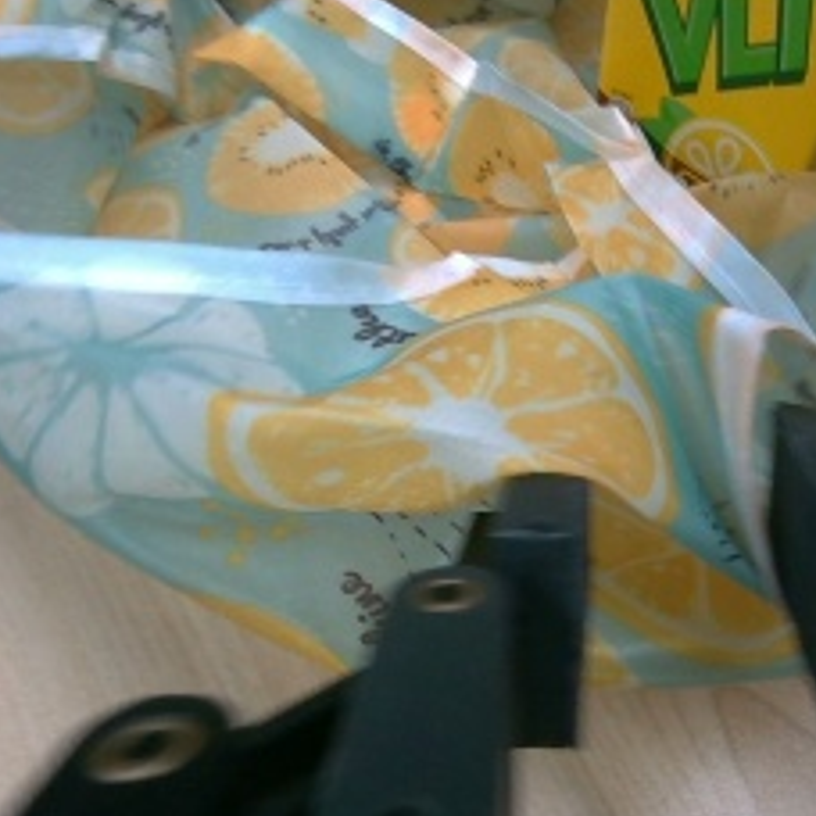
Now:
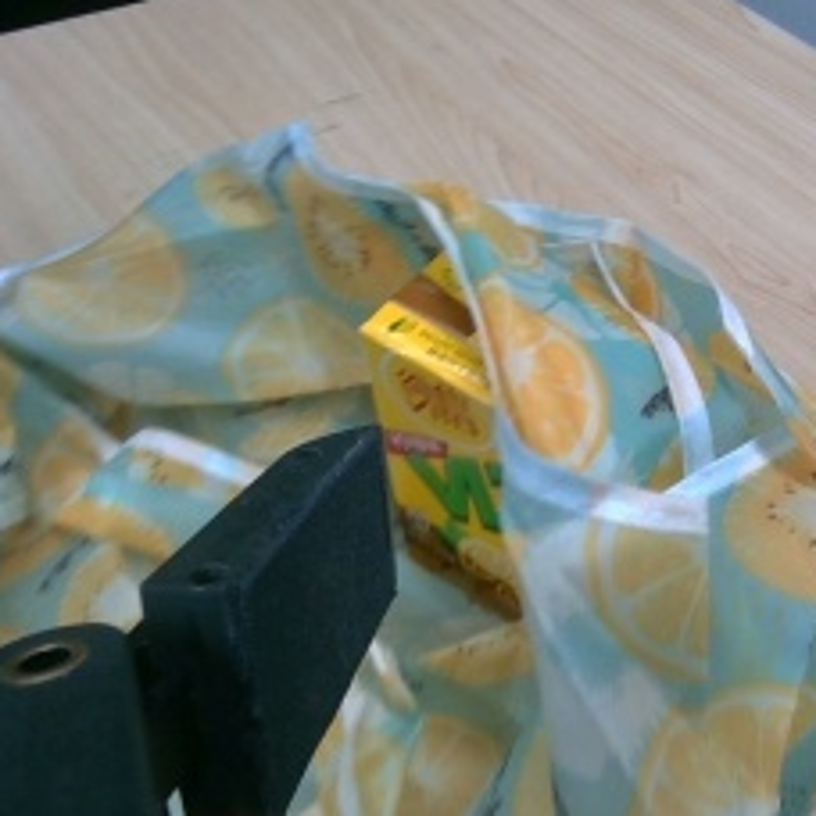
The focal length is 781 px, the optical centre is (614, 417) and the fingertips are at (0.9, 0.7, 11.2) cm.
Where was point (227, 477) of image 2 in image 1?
[394, 32]
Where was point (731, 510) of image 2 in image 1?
out of view
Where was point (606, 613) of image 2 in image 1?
out of view
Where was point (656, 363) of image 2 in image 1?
out of view
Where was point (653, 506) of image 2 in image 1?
out of view
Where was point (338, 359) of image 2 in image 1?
out of view
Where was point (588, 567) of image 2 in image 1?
out of view
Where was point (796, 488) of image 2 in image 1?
out of view
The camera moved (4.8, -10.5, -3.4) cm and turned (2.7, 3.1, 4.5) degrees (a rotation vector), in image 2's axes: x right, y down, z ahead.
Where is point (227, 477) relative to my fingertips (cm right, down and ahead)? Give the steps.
Match in image 1: (394, 32)
Lens distortion: small
Without the rotation = (394, 32) rotated by (-2.7, -3.1, -4.5) degrees = (325, 90)
Shift in y = 90 - 477 = -387 px
Pixels from centre = 90 - 417 = -327 px
Depth = (focal length * move down - pixels from centre * move ahead) / shift = (781 * (-10.5) - (-327) * (-3.4)) / (-387) = (-8200.5 - 1111.8) / (-387) = -9312.3 / (-387) = 24.1 cm
Right of the camera = (x - centre x) * depth / focal length = (227 - 614) * 24.1 / 781 = -11.9 cm
Down from the camera = (y - centre y) * depth / focal length = (477 - 417) * 24.1 / 781 = 1.9 cm
From the fingertips = (right, down, depth) - fingertips = (-11.9, 1.9, 24.1) - (0.9, 0.7, 11.2) = (-12.8, 1.2, 12.9) cm
If I closed now, would that point be between the fingertips? no
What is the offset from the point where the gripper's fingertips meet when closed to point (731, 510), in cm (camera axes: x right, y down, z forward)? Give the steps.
Match in image 1: out of view, so can't triangulate
Estimated depth ~ 16.3 cm
Right of the camera = (x - centre x) * depth / focal length = (731 - 614) * 16.3 / 781 = 2.4 cm
Down from the camera = (y - centre y) * depth / focal length = (510 - 417) * 16.3 / 781 = 1.9 cm
From the fingertips = (right, down, depth) - fingertips = (2.4, 1.9, 16.3) - (0.9, 0.7, 11.2) = (1.5, 1.2, 5.1) cm
If I closed now, would that point be between the fingertips? no
